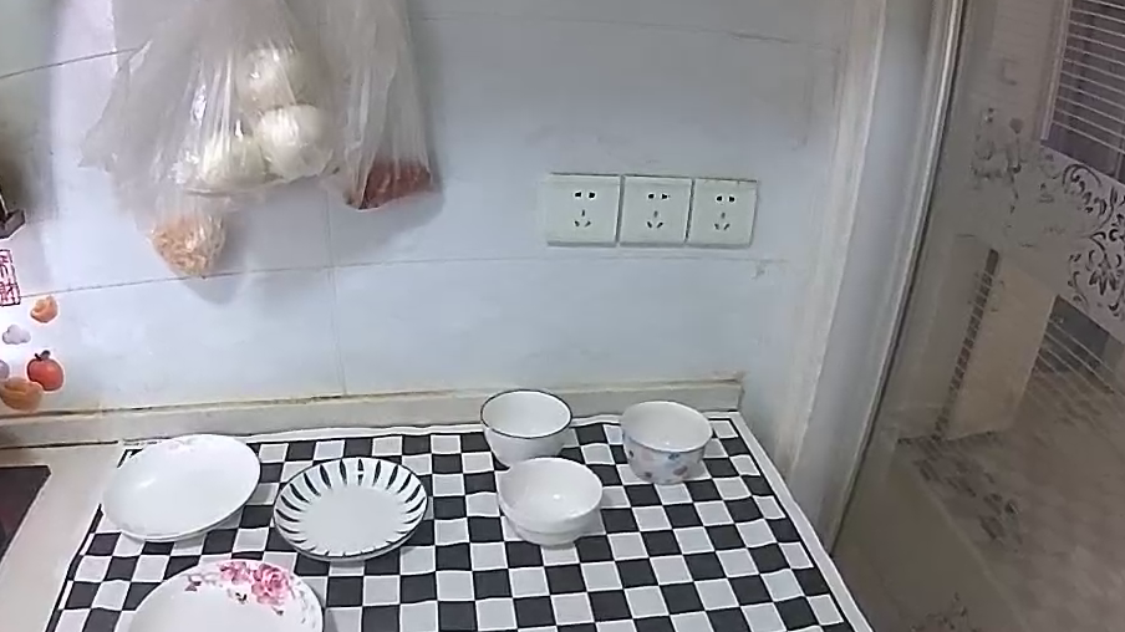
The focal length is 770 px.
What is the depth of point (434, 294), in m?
0.927
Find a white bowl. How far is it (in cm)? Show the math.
Pixel: (549, 500)
Edge pixels: (499, 502), (600, 502)
Size in pixels = 600 - 499 = 101 px
Physical size ≈ 11.1 cm
Depth = focal length × physical size / size in pixels = 770 × 11.1 / 101 = 84.6 cm
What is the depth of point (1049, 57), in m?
0.508
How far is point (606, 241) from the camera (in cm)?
91.5
